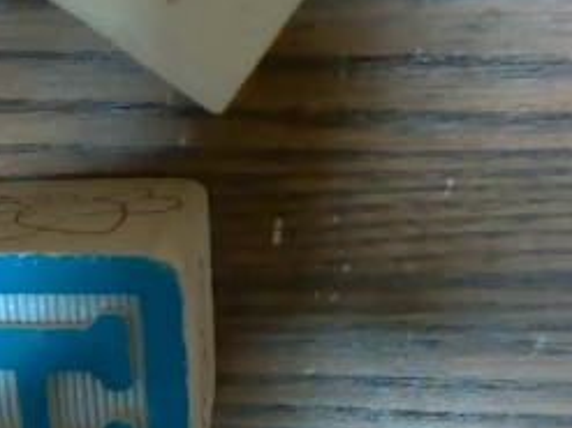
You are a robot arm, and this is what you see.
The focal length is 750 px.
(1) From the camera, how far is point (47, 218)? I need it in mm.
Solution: Roughly 76mm.
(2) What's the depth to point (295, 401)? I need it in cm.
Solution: The camera is 10.3cm from point (295, 401).
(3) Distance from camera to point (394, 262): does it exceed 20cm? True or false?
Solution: false
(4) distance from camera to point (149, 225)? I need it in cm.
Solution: It's 7.4cm away.
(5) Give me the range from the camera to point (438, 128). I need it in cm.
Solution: Looks like 9.4cm.
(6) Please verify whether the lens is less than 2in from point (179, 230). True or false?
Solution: false
